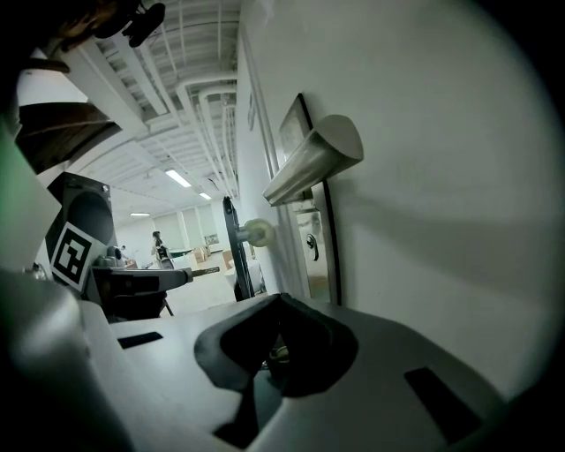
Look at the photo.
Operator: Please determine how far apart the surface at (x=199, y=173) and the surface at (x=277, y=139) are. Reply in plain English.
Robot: A straight line from the surface at (x=199, y=173) to the surface at (x=277, y=139) would be 3.62 metres long.
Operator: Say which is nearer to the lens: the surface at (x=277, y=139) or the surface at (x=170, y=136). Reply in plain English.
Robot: Between the surface at (x=277, y=139) and the surface at (x=170, y=136), the lens is nearest to the surface at (x=277, y=139).
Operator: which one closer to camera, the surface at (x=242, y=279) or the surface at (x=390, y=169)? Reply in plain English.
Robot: Between the surface at (x=242, y=279) and the surface at (x=390, y=169), the lens is nearest to the surface at (x=390, y=169).
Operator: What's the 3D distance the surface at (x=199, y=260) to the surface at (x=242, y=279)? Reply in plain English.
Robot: The estimated distance from the surface at (x=242, y=279) to the surface at (x=199, y=260) is 4.94 metres.
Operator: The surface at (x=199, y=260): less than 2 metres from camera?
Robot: no
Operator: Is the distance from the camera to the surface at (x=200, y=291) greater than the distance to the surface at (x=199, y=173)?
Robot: no
